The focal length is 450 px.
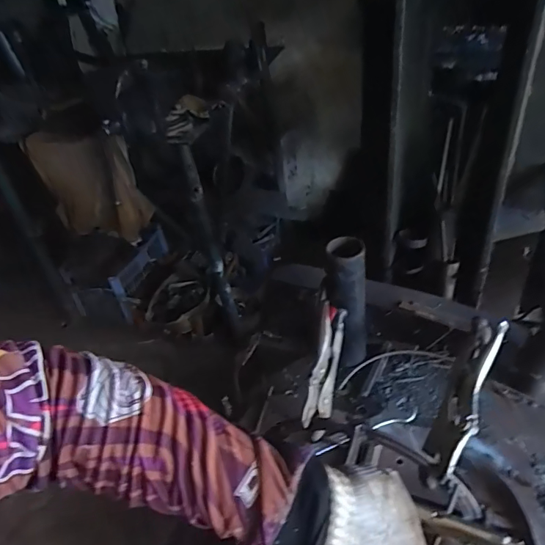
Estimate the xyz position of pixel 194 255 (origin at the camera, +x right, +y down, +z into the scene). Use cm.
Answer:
(-35.1, -7.5, 203.5)

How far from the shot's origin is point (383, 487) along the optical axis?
1.098ft

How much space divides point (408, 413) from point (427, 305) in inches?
6.75

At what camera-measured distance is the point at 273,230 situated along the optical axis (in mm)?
2089

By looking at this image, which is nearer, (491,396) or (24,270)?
(491,396)

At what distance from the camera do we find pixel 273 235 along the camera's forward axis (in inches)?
82.49

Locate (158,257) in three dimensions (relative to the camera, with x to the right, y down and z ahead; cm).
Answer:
(-52.4, -6.7, 209.7)

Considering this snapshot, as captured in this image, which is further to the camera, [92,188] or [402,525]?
[92,188]

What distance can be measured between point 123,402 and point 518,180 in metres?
0.718

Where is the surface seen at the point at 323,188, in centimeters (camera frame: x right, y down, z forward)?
(25.2, -41.0, 223.3)

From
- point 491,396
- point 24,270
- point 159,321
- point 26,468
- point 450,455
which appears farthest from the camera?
point 24,270

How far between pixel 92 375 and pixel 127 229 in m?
1.157

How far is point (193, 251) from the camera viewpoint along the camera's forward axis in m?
2.047

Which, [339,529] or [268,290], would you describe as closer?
[339,529]

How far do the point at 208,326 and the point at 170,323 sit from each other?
0.153m

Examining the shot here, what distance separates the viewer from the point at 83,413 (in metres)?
0.310

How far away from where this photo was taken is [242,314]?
180.6 cm

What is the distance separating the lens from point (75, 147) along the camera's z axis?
1300mm

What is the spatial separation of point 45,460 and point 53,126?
1364mm

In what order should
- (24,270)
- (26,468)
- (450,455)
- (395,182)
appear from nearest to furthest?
(26,468) < (450,455) < (395,182) < (24,270)

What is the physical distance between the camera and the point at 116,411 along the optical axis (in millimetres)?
317

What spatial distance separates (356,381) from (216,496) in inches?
15.88

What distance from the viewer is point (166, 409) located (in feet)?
1.067
